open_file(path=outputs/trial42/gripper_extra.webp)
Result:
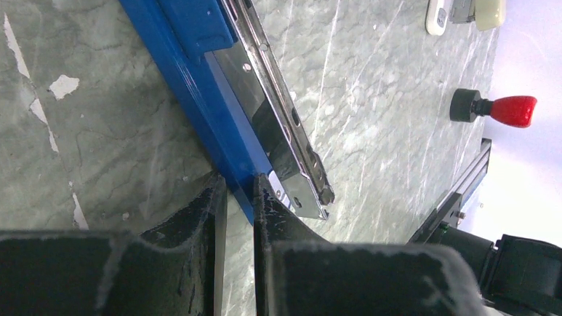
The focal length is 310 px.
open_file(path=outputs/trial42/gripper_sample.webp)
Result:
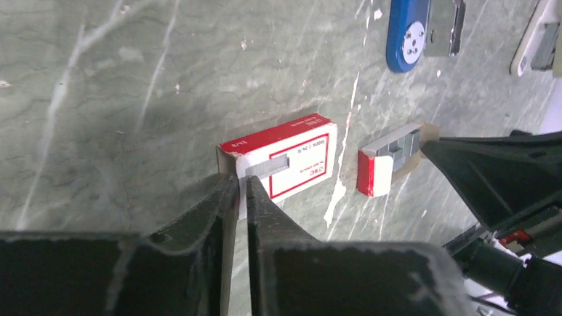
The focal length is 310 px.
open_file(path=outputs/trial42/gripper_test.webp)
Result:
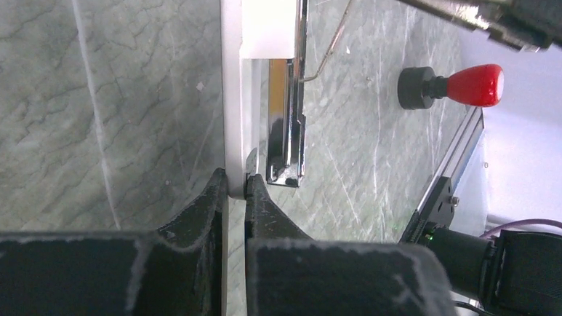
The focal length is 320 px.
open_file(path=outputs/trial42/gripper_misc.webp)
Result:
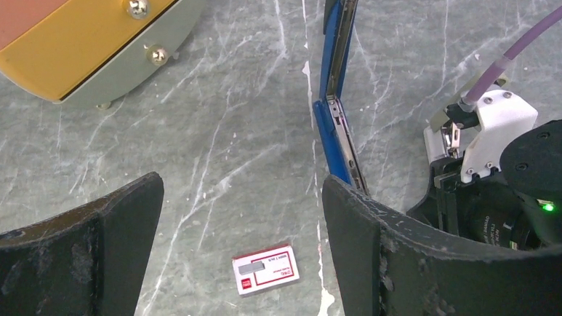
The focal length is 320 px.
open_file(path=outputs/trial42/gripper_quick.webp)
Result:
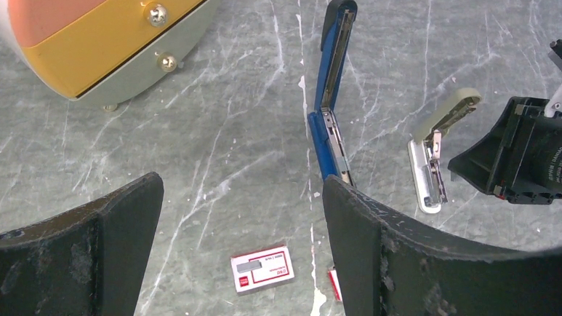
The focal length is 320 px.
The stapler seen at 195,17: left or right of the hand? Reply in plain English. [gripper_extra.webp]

I'm going with left.

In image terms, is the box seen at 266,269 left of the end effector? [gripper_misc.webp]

no

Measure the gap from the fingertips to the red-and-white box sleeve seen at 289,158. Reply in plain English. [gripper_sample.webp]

The fingertips are 0.030m from the red-and-white box sleeve seen at 289,158.

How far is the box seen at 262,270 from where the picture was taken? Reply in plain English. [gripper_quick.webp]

It's roughly 0.358m from the lens.

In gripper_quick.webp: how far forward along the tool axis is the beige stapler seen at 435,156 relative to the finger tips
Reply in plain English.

0.173m forward.

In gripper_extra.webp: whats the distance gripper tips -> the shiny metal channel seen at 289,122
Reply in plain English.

That's about 0.038m.

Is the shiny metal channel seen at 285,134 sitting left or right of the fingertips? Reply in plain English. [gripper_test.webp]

Looks like right.

